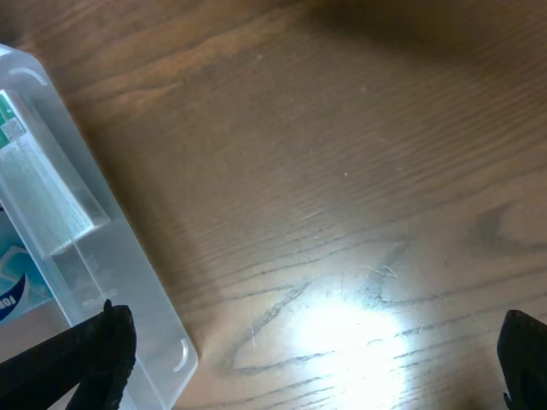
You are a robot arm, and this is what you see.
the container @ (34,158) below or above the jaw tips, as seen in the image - above
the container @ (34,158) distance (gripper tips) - 281 millimeters
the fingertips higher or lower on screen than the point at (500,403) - higher
